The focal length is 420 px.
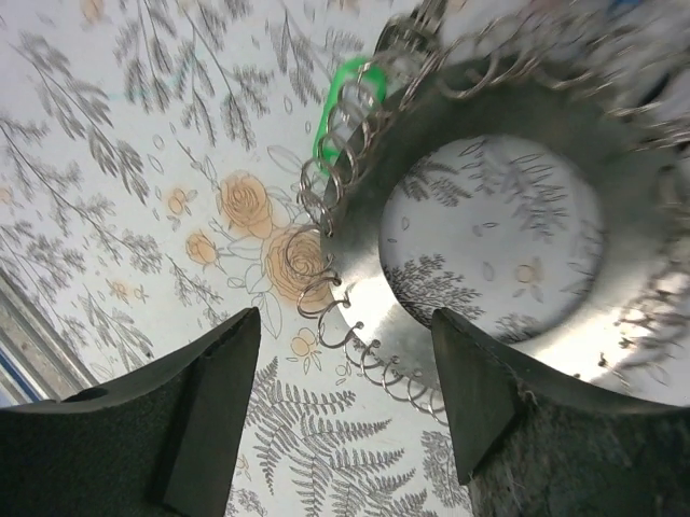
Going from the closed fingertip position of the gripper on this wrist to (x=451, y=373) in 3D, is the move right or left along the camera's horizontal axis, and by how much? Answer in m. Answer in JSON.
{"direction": "right", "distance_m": 0.031}

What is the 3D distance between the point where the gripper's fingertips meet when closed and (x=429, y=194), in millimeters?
63

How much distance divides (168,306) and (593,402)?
22.4 cm

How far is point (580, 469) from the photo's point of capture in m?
0.057

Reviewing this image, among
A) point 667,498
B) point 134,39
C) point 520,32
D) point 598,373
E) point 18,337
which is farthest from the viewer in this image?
point 18,337

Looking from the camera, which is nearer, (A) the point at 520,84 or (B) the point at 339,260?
(A) the point at 520,84

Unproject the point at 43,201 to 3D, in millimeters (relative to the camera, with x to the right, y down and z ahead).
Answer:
(-183, -37, 250)

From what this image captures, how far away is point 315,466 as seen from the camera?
0.239 m

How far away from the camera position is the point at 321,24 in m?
0.168

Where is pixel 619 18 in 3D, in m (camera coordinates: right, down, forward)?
(0.089, -0.080, 0.137)

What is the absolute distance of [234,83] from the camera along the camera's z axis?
188 mm

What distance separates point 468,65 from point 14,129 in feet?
0.826

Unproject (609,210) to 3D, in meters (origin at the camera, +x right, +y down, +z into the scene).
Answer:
(0.095, -0.019, 0.153)

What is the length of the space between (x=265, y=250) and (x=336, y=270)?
3.9 centimetres

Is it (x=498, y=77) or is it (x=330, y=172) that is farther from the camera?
(x=330, y=172)

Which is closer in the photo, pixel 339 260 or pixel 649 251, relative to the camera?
pixel 649 251

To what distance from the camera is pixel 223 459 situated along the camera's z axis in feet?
0.349

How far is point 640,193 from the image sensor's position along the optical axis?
148 mm

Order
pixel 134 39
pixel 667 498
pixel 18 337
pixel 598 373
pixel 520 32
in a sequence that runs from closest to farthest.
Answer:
pixel 667 498
pixel 520 32
pixel 598 373
pixel 134 39
pixel 18 337

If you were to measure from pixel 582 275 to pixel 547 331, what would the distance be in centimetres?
2.7

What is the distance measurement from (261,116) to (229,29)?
0.127 ft

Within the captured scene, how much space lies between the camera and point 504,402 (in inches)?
3.26

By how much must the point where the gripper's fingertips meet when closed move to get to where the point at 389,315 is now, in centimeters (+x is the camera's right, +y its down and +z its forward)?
(1.9, 0.5, 4.3)

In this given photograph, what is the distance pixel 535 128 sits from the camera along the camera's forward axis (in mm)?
153

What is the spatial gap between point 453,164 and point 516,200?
2.8 centimetres

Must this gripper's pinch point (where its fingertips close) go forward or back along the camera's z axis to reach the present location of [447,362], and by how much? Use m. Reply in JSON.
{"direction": "back", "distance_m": 0.019}

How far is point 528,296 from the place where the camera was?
172 mm
